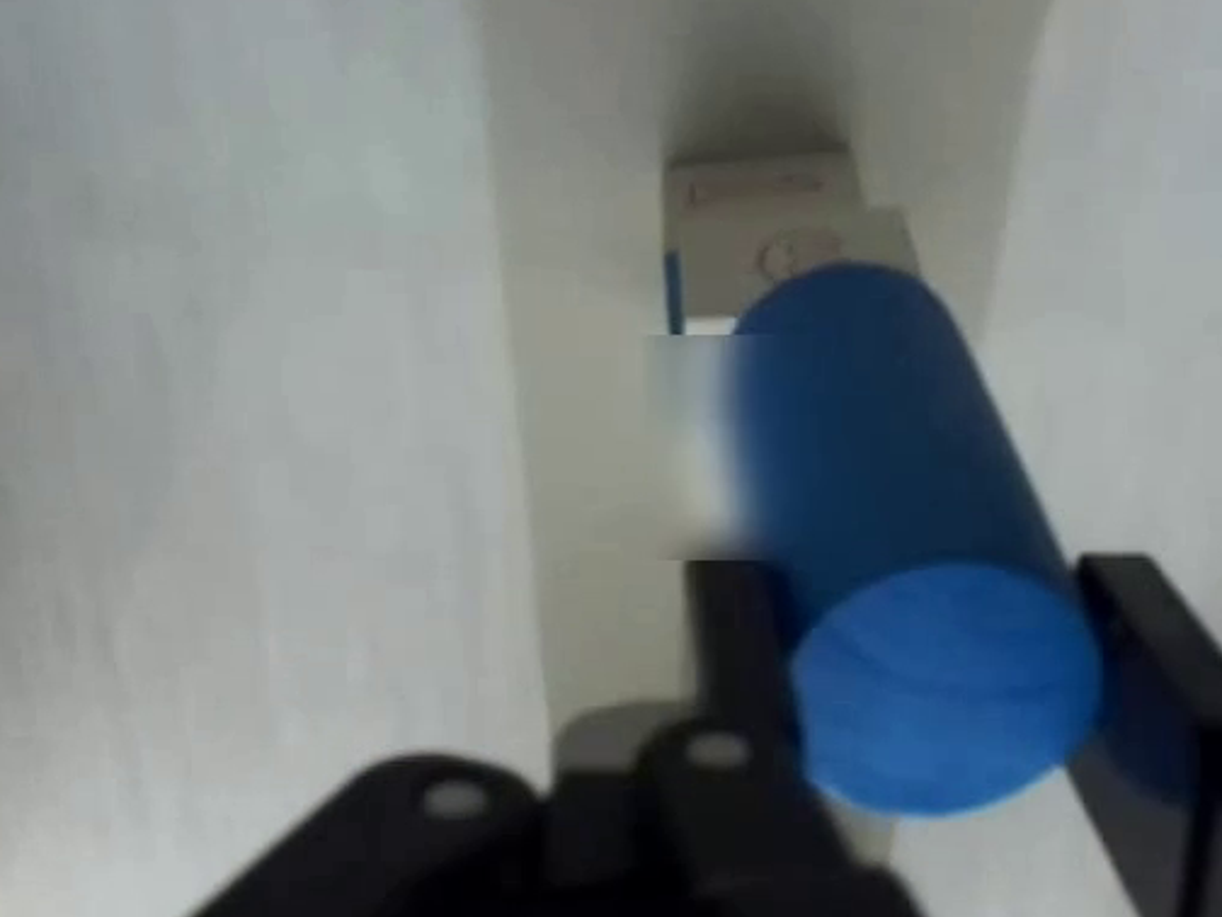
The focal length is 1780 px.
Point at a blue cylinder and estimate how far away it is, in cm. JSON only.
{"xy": [908, 549], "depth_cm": 15.4}
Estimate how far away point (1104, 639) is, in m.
0.158
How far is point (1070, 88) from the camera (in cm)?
25.8
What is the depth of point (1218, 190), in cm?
26.6
